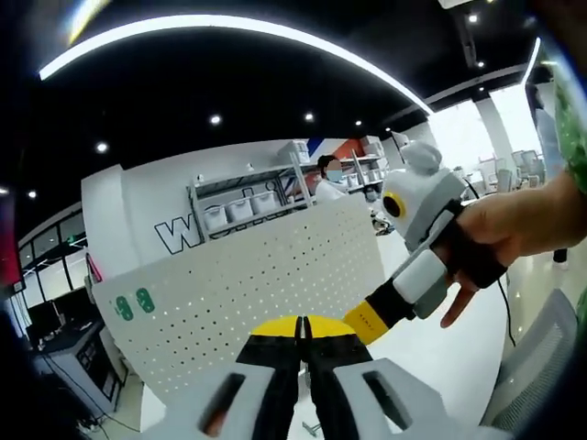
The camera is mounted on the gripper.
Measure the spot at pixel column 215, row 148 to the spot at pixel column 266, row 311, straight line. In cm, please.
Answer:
302cm.
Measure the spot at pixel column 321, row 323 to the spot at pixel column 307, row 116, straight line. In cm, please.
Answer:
380cm.
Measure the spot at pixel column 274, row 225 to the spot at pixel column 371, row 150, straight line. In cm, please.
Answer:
504cm.
